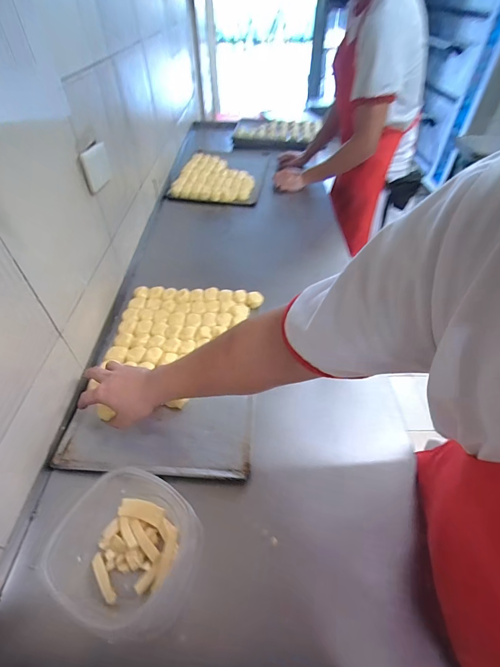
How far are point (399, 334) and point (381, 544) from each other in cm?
38.5

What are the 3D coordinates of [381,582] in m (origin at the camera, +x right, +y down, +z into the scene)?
(0.175, 0.332, 0.430)

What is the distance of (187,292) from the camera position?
81.1 centimetres

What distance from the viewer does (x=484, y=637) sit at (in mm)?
311

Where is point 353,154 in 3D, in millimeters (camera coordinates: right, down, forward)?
(362, -626, 1130)

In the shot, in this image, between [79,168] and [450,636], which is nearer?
[450,636]

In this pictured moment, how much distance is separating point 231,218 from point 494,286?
108.1 cm

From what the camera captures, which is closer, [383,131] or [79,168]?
[79,168]

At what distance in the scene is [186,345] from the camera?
2.273 ft

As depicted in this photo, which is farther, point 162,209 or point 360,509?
point 162,209

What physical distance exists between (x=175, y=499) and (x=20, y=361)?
317 mm

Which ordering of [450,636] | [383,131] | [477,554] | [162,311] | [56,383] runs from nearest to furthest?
[477,554], [450,636], [56,383], [162,311], [383,131]

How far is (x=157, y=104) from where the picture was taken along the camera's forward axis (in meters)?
1.184

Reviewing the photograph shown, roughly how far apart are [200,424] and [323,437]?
0.730ft

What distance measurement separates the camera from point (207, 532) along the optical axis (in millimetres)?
456

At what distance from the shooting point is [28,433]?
1.664 feet

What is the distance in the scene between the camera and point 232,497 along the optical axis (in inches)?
19.45

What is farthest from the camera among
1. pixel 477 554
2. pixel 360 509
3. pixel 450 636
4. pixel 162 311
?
pixel 162 311

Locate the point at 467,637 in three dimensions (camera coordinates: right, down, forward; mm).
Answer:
(238, 333, 354)

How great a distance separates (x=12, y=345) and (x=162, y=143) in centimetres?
104.8

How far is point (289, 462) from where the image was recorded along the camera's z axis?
54.6 cm

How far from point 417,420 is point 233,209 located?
93.0 cm

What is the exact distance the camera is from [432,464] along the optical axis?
450 millimetres
